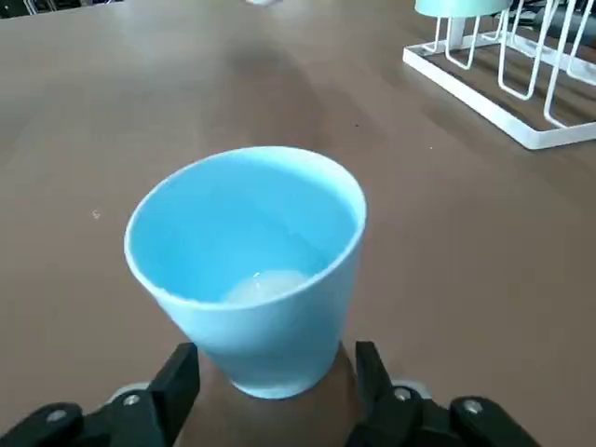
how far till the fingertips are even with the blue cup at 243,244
approximately 0.4 inches
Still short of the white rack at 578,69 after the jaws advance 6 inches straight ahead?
yes
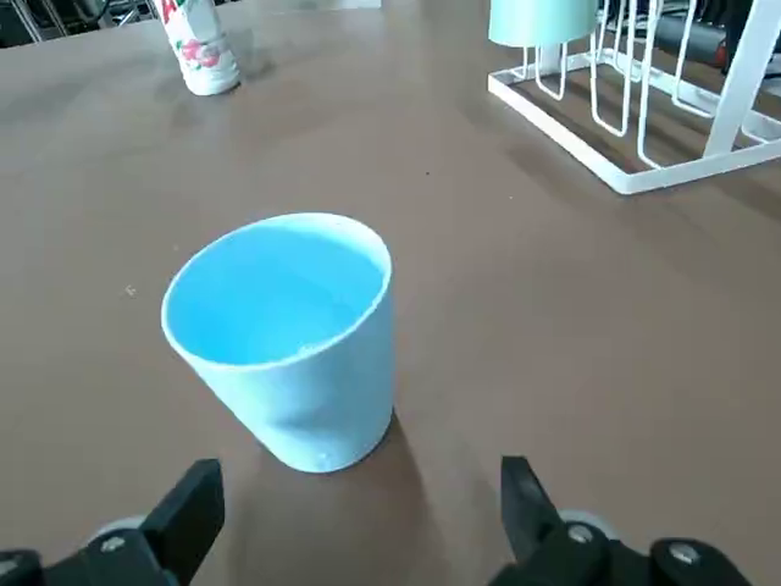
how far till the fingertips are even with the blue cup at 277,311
approximately 1.8 inches
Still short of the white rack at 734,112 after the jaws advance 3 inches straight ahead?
yes
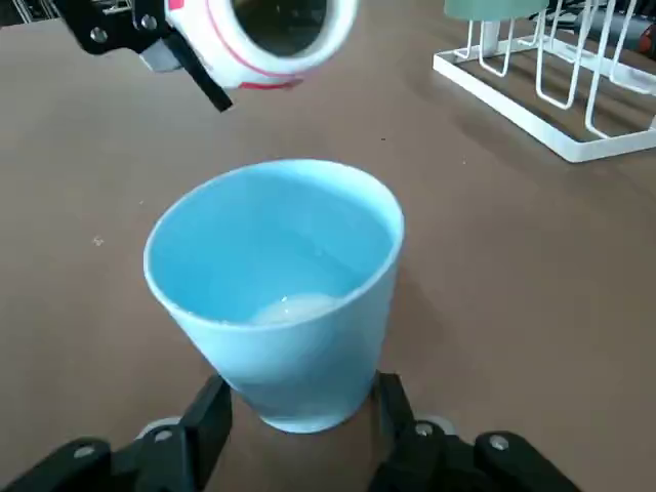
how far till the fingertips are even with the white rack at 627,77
approximately 8.5 inches
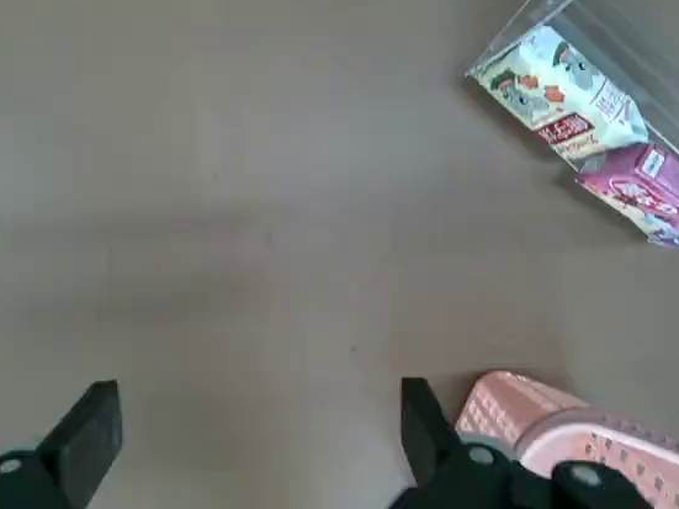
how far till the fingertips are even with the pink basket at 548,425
approximately 10.6 inches
